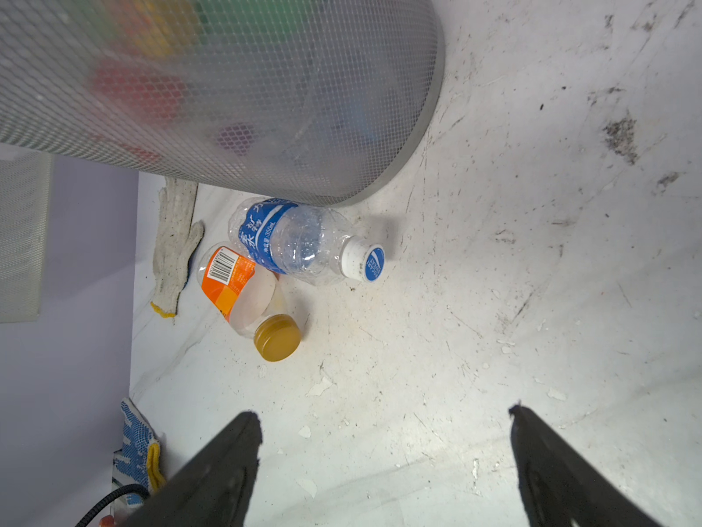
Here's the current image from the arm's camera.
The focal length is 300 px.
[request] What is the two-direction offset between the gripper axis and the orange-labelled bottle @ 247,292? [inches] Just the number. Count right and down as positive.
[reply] [-5.4, 3.3]
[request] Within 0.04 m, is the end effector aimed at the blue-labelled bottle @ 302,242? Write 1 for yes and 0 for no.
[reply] 0
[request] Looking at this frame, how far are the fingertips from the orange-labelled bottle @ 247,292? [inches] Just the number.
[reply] 10.0
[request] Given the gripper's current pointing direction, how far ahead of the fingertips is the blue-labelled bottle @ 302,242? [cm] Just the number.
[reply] 15.7
